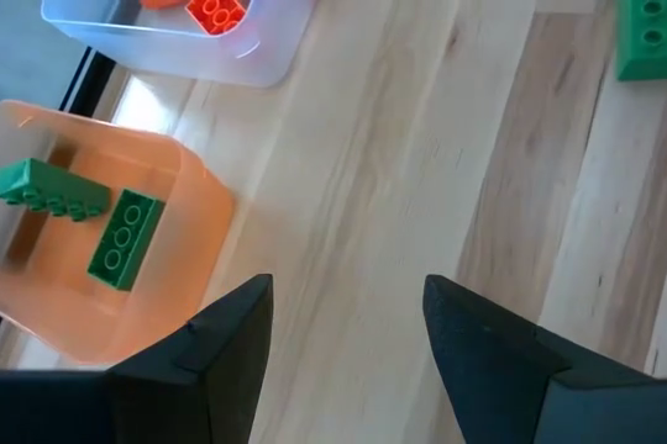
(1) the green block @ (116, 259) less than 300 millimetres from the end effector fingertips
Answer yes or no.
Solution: Yes
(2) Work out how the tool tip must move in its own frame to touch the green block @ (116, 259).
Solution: Left by 146 millimetres, down by 57 millimetres and forward by 146 millimetres
